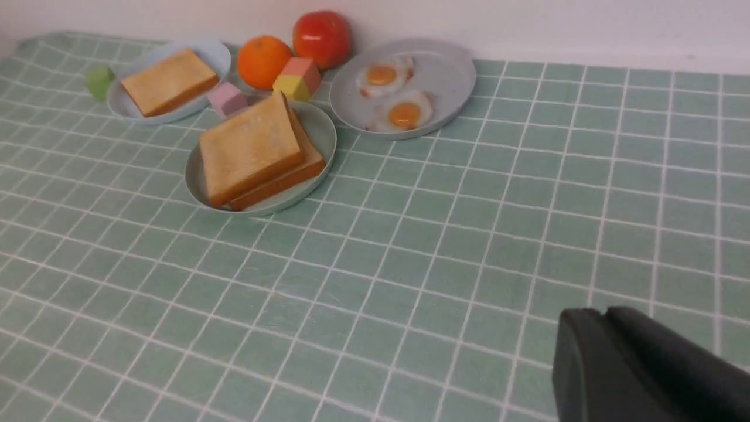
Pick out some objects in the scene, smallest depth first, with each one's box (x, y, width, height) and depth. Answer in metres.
bread slice: [230, 109, 96, 101], 0.603 m
bread slice: [199, 93, 106, 114], 0.607 m
fried egg: [366, 89, 68, 43], 0.652 m
gray plate: [185, 101, 152, 115], 0.663 m
yellow block: [273, 74, 38, 27], 0.686 m
gray plate: [330, 38, 146, 102], 0.697 m
pink block: [207, 82, 41, 36], 0.701 m
red apple: [293, 11, 59, 59], 0.701 m
fried egg: [356, 55, 58, 43], 0.705 m
pink block: [282, 57, 39, 38], 0.705 m
orange fruit: [237, 35, 55, 56], 0.717 m
bread slice: [121, 49, 98, 68], 0.760 m
green block: [86, 66, 29, 36], 0.795 m
light blue plate: [107, 39, 124, 86], 0.826 m

